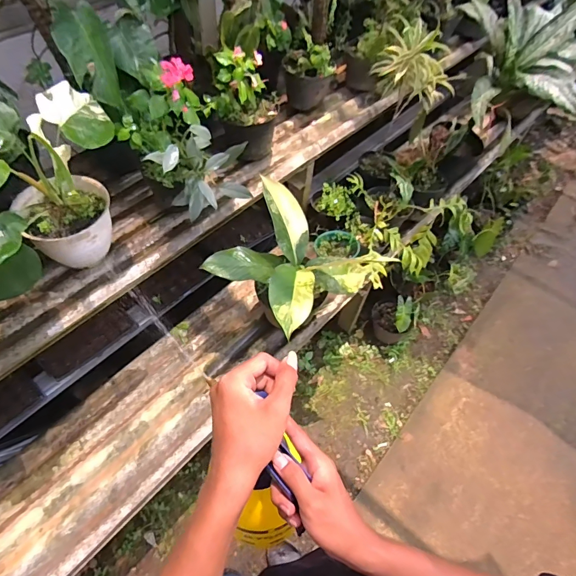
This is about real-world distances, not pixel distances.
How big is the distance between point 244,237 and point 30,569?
112.6 centimetres

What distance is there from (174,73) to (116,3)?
0.23m

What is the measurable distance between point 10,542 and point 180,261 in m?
0.89

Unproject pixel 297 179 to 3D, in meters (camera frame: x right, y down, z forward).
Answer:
(0.029, -0.369, 1.403)

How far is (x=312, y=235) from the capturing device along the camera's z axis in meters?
1.41

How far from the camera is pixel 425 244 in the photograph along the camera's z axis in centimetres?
153.0

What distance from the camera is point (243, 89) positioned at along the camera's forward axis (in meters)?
1.06

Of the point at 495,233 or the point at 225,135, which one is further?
the point at 495,233

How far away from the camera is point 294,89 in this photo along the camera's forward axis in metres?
1.44

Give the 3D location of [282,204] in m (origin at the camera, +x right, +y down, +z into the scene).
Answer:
(-0.017, -0.206, 1.019)

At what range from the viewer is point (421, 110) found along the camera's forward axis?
151.2 cm

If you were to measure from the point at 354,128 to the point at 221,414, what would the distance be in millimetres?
1402

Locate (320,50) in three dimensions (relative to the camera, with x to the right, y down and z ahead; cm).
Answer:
(10.1, -76.0, 136.5)

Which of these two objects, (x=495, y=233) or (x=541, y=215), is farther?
(x=541, y=215)

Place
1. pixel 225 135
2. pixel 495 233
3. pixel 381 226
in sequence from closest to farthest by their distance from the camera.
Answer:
pixel 225 135
pixel 381 226
pixel 495 233

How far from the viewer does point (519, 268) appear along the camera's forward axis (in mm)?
2154

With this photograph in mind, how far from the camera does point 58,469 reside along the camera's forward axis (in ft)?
3.10

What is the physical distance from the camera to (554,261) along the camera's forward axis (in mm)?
2266

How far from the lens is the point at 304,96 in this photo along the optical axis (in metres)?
1.43

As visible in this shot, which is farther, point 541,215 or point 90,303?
point 541,215

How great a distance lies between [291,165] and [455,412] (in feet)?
3.85

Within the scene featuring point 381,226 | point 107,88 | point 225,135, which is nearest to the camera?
point 107,88

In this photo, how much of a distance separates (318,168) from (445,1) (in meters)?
0.84
